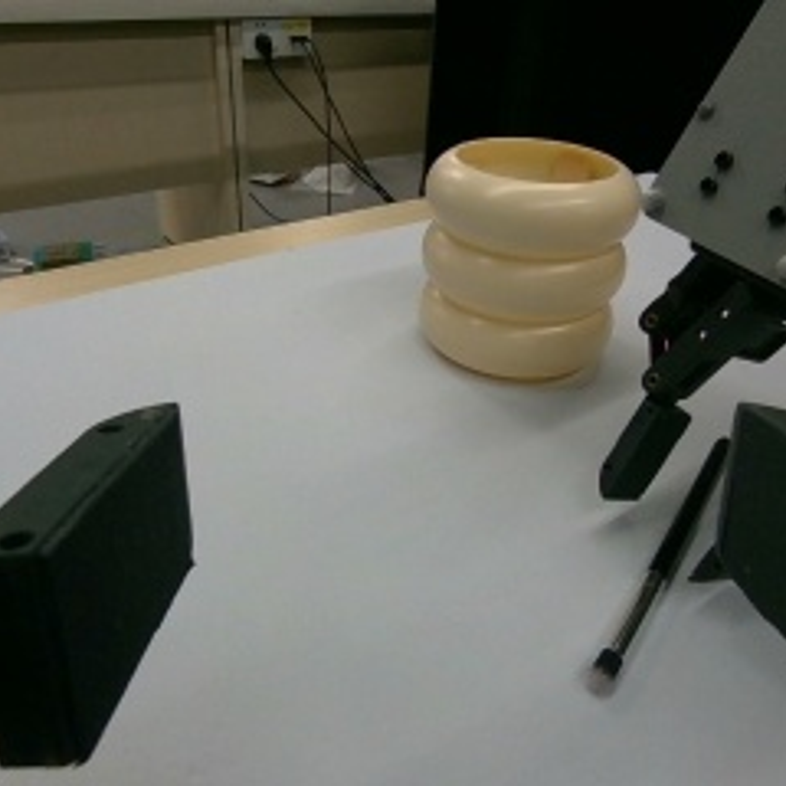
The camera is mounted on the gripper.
**Where would you grab the cream ribbed holder located at (532, 198), its left or right side, to pull it out toward the nearest side edge of the image?**
right

**Tapping the cream ribbed holder located at (532, 198) on its right edge sends it which way, toward the centre or away from the centre of the image?**
toward the centre

